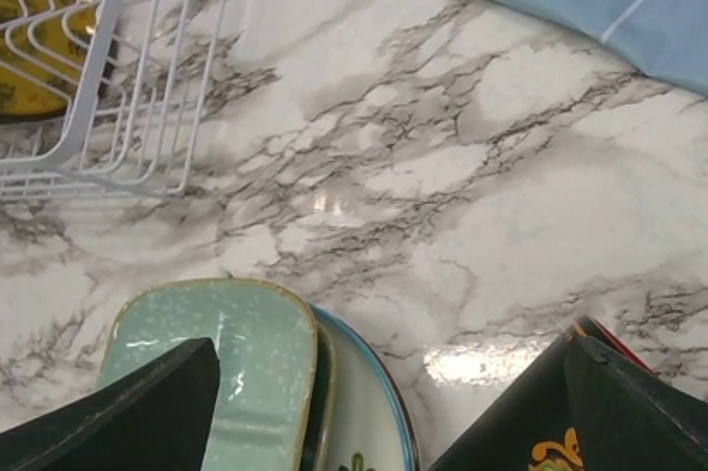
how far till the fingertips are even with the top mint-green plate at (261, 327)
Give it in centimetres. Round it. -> 11 cm
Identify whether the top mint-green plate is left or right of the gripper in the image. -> left
